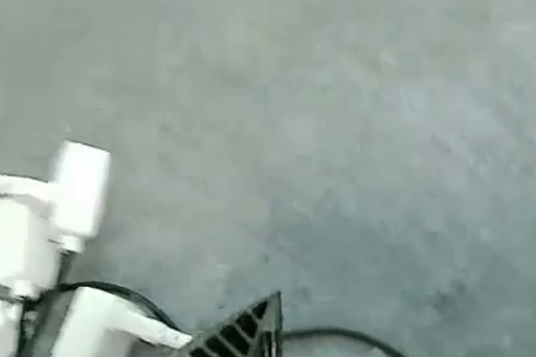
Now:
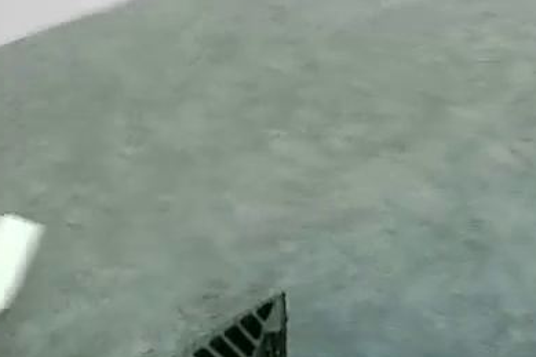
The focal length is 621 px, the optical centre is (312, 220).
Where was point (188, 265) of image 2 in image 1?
[258, 185]
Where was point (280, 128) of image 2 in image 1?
[336, 37]
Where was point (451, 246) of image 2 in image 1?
[516, 166]
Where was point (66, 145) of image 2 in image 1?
[118, 55]
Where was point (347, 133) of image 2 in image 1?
[407, 41]
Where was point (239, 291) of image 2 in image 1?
[310, 212]
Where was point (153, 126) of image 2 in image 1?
[203, 33]
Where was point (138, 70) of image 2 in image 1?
out of view
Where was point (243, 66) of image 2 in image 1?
out of view
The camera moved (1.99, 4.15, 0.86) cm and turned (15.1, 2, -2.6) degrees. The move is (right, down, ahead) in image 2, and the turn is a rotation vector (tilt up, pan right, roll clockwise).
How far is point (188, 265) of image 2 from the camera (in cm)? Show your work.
Same point in image 1: (258, 185)
Lens distortion: small
With the camera's turn undone = (258, 185) rotated by (-15.1, -2, 2.6) degrees = (233, 348)
Shift in y = 348 - 265 = 83 px
Pixels from centre = 348 - 220 = 128 px
Depth = (focal length × move down - pixels from centre × move ahead) / shift = (621 × 4.15 - 128 × 0.86) / 83 = (2577.15 - 110.08) / 83 = 2467.07 / 83 = 29.7 cm
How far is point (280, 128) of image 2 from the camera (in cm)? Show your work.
Same point in image 1: (336, 37)
Lens distortion: small
With the camera's turn undone = (336, 37) rotated by (-15.1, -2, 2.6) degrees = (318, 206)
Shift in y = 206 - 128 = 78 px
Pixels from centre = 206 - 220 = -14 px
Depth = (focal length × move down - pixels from centre × move ahead) / shift = (621 × 4.15 - (-14) × 0.86) / 78 = (2577.15 - (-12.04)) / 78 = 2589.19 / 78 = 33.2 cm
